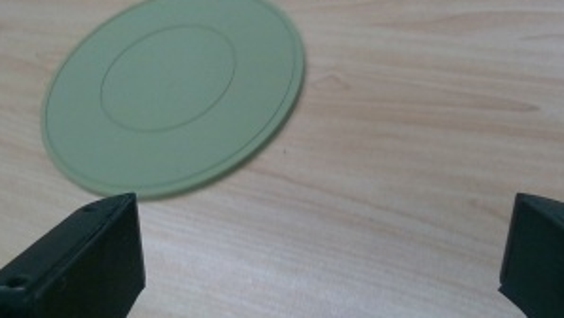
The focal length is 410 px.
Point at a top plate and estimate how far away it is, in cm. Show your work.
Pixel: (175, 89)
Edge pixels: (54, 159), (292, 26)
Size in the image = sqrt((292 - 54)**2 + (159 - 26)**2) = 273 px
Real size ~ 15.7 cm
Depth = focal length * real size / size in the image = 410 * 15.7 / 273 = 23.6 cm
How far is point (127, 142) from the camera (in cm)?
22.6
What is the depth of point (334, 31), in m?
0.244
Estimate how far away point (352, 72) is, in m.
0.226
